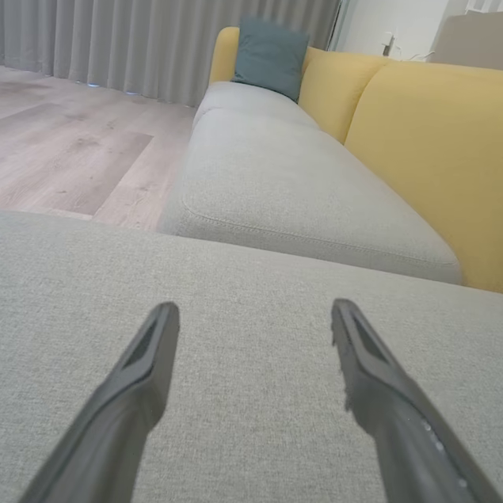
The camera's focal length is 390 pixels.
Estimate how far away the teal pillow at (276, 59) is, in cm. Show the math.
Real span ≈ 43.4 cm
Edge pixels: (238, 47), (301, 67)
Span in pixels = sqrt((301 - 238)^2 + (67 - 47)^2) = 66 px
Distance from the camera = focal length * real span / span in pixels = 390 * 43.4 / 66 = 256.5 cm
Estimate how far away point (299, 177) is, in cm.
81.9
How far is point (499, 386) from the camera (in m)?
0.324
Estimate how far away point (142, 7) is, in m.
3.109
